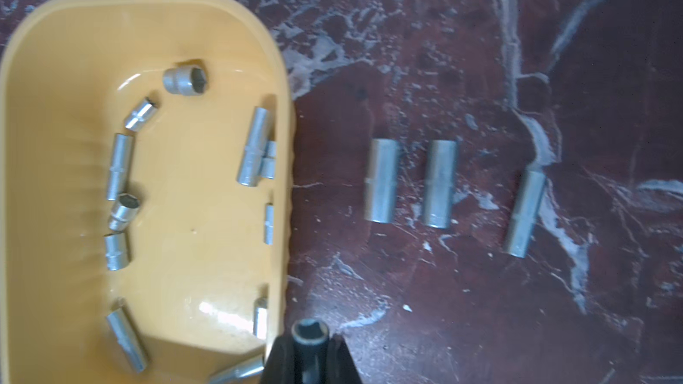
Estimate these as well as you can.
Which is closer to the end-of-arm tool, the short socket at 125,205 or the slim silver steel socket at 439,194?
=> the slim silver steel socket
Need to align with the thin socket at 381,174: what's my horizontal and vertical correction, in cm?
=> right: 4 centimetres; up: 2 centimetres
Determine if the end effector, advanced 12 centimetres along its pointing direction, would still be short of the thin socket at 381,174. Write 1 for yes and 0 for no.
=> 0
